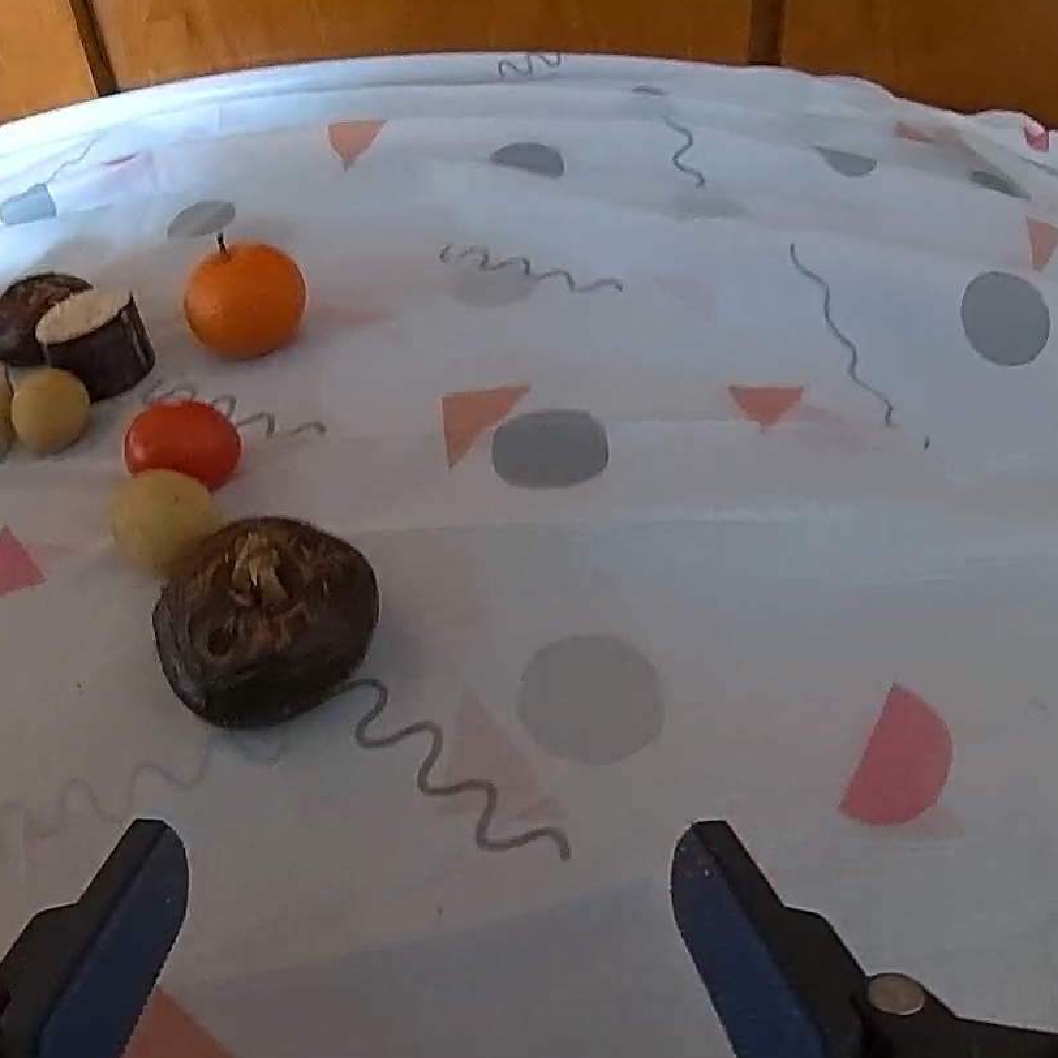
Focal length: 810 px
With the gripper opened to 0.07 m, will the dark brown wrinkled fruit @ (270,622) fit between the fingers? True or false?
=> True.
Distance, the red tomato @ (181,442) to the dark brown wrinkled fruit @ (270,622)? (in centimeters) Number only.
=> 7.0
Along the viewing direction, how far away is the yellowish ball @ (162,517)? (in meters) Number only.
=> 0.181
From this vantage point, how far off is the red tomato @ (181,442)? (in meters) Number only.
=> 0.197
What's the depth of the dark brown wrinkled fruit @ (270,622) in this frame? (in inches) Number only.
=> 6.1
